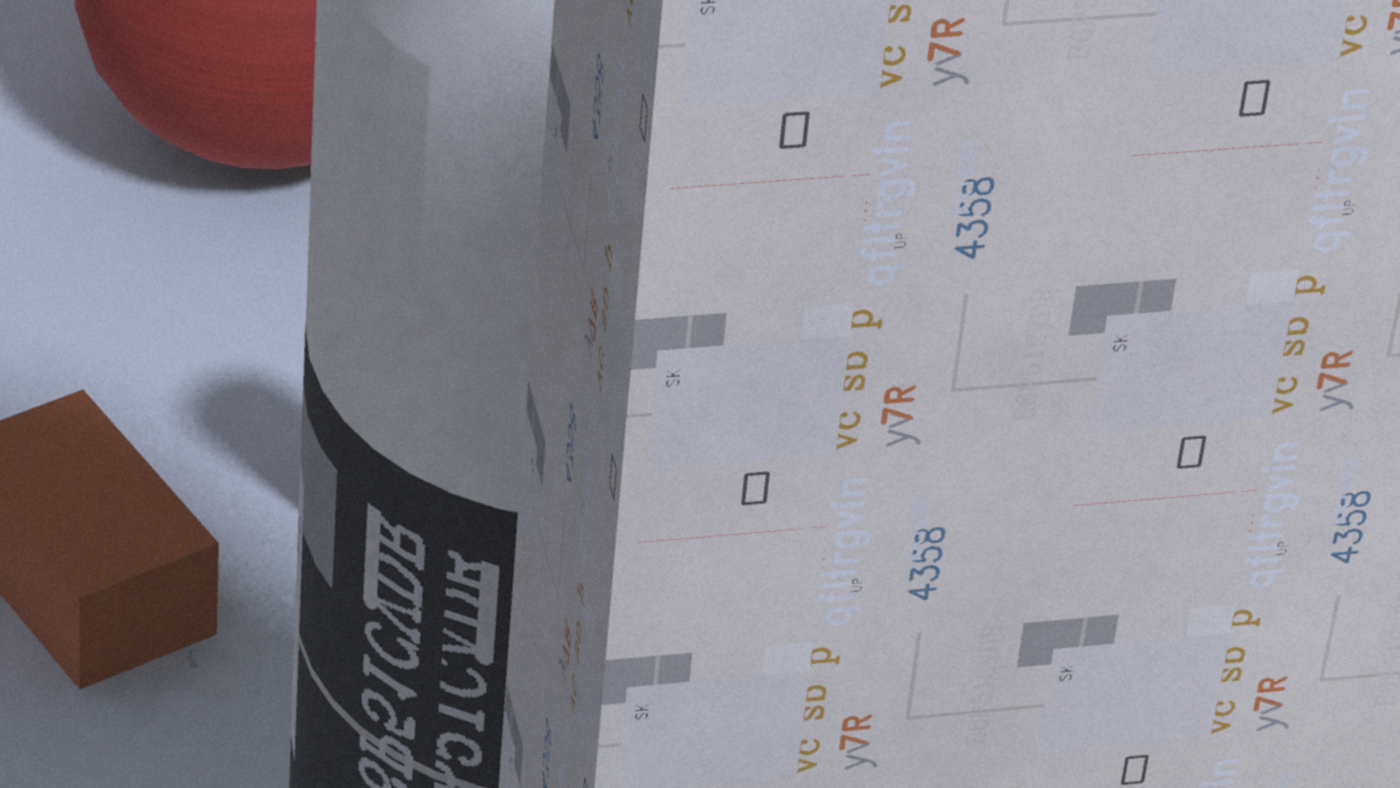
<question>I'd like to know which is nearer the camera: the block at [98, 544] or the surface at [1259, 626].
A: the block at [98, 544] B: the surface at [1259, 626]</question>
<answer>B</answer>
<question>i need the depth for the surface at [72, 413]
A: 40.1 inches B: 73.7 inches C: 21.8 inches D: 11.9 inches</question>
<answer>A</answer>
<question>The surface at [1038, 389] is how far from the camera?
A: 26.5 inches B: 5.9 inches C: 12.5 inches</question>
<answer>A</answer>
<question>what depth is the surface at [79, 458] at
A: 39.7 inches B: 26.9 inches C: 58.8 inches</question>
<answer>A</answer>
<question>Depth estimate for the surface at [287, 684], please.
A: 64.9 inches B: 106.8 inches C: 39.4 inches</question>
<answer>C</answer>
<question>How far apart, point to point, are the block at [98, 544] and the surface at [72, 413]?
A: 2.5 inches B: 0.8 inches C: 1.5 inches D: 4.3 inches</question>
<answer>C</answer>
